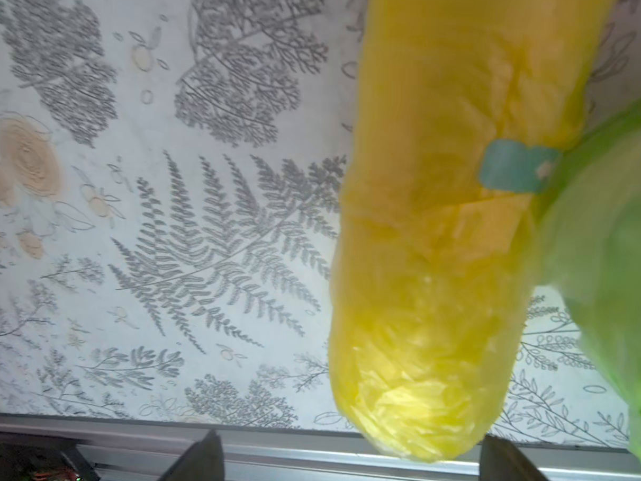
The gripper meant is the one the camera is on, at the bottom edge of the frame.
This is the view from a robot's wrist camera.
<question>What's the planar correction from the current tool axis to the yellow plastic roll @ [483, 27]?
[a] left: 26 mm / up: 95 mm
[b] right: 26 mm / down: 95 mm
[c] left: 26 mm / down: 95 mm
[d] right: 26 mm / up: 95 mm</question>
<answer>d</answer>
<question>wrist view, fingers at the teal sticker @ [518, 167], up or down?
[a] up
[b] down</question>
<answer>a</answer>
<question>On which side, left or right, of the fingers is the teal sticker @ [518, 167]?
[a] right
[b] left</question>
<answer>a</answer>
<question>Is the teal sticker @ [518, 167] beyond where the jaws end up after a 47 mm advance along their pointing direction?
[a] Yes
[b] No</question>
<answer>b</answer>
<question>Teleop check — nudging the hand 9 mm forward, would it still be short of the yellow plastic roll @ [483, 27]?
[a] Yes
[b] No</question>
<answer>a</answer>
